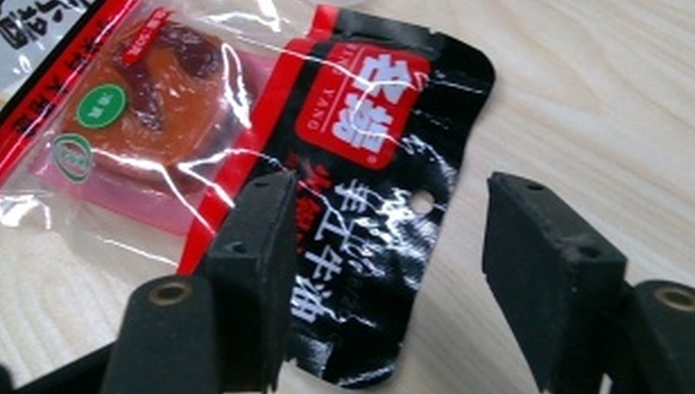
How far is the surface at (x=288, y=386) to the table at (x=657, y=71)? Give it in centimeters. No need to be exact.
16 centimeters

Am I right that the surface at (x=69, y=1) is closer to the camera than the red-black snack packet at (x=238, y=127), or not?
no

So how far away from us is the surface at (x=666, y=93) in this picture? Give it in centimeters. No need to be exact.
16 centimeters

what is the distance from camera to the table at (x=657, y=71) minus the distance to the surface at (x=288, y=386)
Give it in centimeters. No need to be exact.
3 centimeters

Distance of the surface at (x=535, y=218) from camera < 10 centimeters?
yes

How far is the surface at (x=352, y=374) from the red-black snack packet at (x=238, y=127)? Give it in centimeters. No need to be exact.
8 centimeters

